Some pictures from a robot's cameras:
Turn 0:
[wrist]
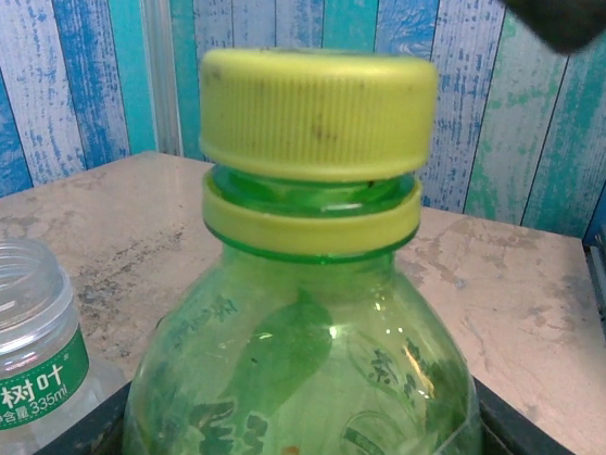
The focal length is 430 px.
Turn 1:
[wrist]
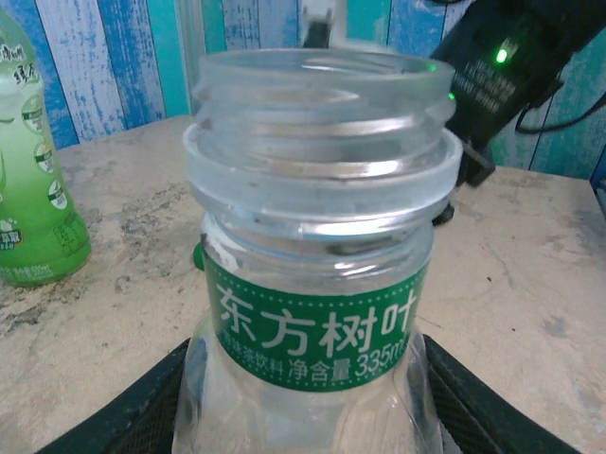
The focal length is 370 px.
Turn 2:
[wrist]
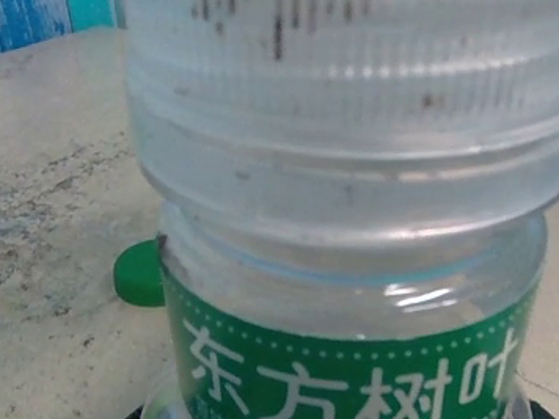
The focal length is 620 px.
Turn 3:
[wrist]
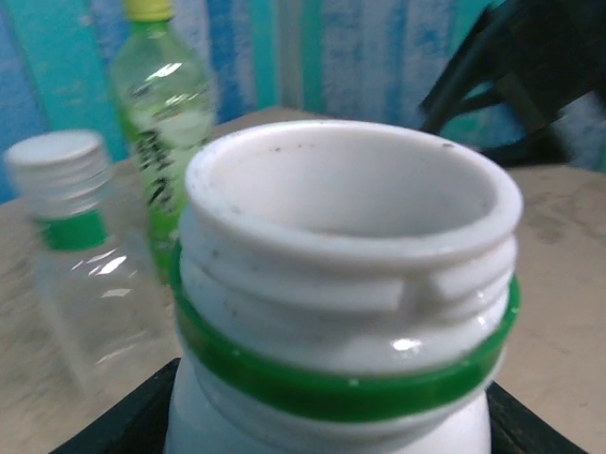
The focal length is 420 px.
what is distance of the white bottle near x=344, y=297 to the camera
In camera coordinates, the white bottle near x=344, y=297 has a depth of 4.8 cm.

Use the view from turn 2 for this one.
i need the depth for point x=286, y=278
The camera depth at point x=286, y=278 is 4.5 cm.

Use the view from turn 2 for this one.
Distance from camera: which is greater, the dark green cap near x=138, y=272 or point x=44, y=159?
Checking the dark green cap near x=138, y=272 against point x=44, y=159, the farther from the camera turns out to be point x=44, y=159.

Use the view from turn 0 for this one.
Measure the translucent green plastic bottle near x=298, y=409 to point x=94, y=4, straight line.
Between the translucent green plastic bottle near x=298, y=409 and point x=94, y=4, the distance is 77.1 cm.

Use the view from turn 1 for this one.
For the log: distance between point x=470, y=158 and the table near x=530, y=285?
The vector from point x=470, y=158 to the table near x=530, y=285 has a length of 16.7 cm.

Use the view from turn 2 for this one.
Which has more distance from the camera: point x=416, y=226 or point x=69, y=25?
Ranking point x=69, y=25 and point x=416, y=226 by depth, the farther comes out as point x=69, y=25.

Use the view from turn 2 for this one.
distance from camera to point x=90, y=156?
From where the picture was taken, point x=90, y=156 is about 41.4 cm away.

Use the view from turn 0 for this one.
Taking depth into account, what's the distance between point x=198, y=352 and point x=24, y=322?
Straight-line distance, point x=198, y=352 to point x=24, y=322: 8.1 cm.

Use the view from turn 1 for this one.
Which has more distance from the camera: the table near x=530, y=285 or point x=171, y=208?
Between the table near x=530, y=285 and point x=171, y=208, the one that lies farther from the camera is point x=171, y=208.

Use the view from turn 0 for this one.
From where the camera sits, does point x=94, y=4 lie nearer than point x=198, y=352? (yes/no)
No

